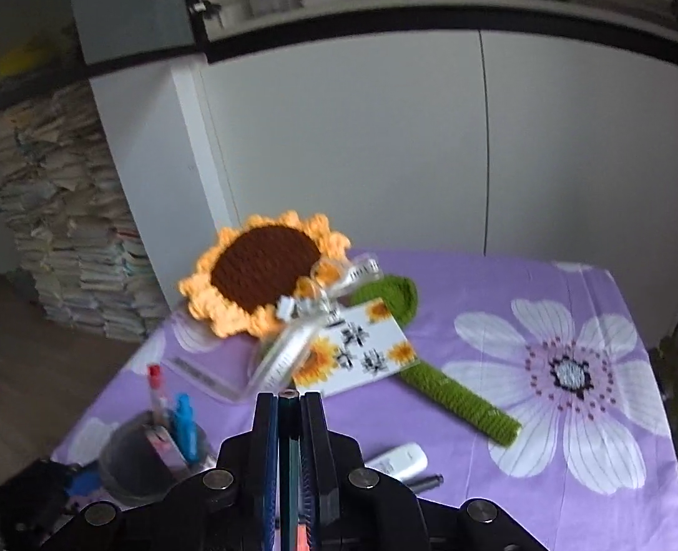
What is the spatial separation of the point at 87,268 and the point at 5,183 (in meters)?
0.517

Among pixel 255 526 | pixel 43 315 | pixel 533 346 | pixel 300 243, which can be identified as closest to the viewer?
pixel 255 526

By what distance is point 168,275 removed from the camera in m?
0.885

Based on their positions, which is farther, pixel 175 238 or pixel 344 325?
pixel 175 238

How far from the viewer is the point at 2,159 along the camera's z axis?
942mm

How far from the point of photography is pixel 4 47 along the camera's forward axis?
0.900 feet

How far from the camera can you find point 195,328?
1.447 ft

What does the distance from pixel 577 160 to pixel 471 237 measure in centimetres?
26.1

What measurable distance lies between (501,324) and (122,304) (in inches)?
46.25

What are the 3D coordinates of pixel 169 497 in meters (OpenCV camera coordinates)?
(-0.034, 0.046, 0.065)

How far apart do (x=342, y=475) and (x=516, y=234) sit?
70.2 centimetres

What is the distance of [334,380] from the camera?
12.53 inches

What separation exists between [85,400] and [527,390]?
49.06 inches

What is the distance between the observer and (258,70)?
2.058ft

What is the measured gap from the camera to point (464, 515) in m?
0.065

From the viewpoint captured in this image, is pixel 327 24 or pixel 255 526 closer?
pixel 255 526

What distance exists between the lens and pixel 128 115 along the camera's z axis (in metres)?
0.661

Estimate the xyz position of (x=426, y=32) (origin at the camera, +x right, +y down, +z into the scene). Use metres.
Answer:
(0.154, -0.396, 0.529)

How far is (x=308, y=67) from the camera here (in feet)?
1.989

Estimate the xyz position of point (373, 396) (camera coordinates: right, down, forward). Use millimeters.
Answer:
(32, 106, 330)

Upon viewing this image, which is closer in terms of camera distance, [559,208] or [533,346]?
[533,346]

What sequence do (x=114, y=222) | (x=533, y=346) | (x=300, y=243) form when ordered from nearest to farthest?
1. (x=533, y=346)
2. (x=300, y=243)
3. (x=114, y=222)

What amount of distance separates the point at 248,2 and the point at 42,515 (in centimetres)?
84.4
